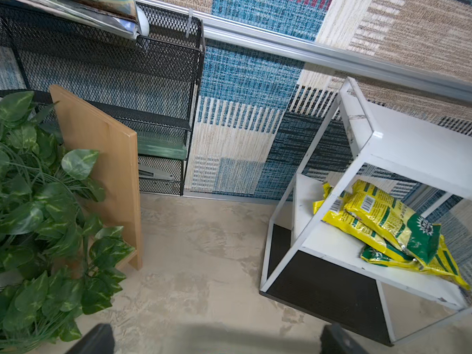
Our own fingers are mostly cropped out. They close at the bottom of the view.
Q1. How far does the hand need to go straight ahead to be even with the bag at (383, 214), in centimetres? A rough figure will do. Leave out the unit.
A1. 28

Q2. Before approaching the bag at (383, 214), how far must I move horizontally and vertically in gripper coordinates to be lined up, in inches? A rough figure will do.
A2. right by 11, down by 4

